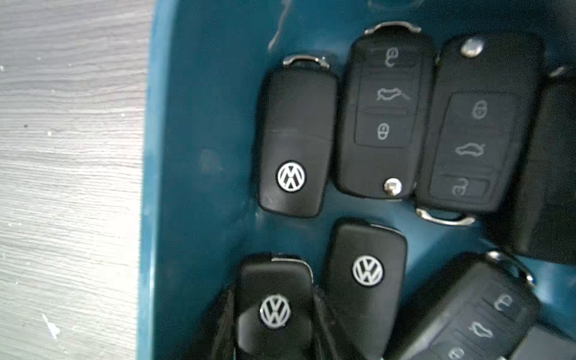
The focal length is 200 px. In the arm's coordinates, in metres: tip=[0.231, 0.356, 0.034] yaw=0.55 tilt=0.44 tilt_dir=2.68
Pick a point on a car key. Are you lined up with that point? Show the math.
Car key: pixel (273, 281)
Going straight down, the gripper lands at: (281, 296)
Offset right in the image ≈ 0.000 m
Offset up in the image ≈ 0.015 m
Image right, in the arm's axes = (cos(yaw), sin(yaw)) = (cos(0.55), sin(0.55)) = (0.853, 0.523)
Image up, in the arm's axes = (-sin(yaw), cos(yaw)) = (-0.523, 0.853)
Move = offset right × image right + offset up × image up = 0.000 × (0.853, 0.523) + 0.015 × (-0.523, 0.853) = (-0.008, 0.013) m
Goal = tip + move = (0.231, 0.356) + (-0.008, 0.013) = (0.223, 0.369) m
Distance to move = √((-0.008)² + 0.013²) = 0.015 m
Lined up (within 0.02 m)? 0.015 < 0.02, so yes
